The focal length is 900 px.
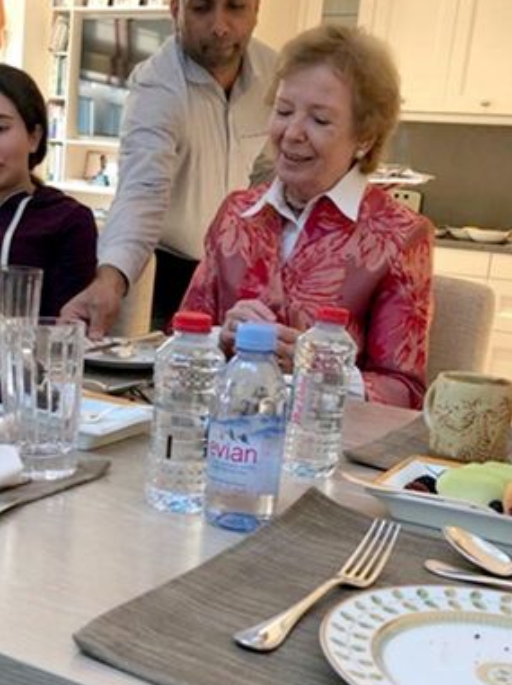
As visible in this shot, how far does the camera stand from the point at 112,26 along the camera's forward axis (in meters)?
5.71

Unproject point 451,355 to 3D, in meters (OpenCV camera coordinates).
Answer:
(0.36, 0.03, 1.70)

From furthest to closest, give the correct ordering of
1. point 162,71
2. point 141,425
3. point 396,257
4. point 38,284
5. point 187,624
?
point 162,71 > point 396,257 > point 38,284 > point 141,425 > point 187,624

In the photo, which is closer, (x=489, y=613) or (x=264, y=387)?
(x=489, y=613)

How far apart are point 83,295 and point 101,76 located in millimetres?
4423

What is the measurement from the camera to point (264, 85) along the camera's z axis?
89.4 inches

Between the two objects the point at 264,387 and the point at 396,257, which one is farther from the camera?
the point at 396,257

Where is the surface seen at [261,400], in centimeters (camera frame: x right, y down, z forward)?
(0, 5, 77)

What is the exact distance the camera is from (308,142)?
5.07 ft

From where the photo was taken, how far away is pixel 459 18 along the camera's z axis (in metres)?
4.75

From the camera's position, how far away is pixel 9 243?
77.8 inches

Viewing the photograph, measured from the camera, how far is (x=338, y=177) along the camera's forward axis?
63.3 inches

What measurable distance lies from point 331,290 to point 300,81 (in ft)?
1.14

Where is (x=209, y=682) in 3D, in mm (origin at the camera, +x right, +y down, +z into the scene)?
(-24, 180, 460)

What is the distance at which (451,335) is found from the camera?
170 cm

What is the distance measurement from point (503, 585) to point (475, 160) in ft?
15.3

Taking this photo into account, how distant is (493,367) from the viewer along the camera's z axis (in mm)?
4705

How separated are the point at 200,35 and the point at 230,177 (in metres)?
0.35

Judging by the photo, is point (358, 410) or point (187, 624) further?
point (358, 410)

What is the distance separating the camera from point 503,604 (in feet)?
1.92

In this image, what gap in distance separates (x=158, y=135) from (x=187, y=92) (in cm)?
13

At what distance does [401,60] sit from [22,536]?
4.57 metres

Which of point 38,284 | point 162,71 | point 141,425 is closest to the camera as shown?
point 141,425
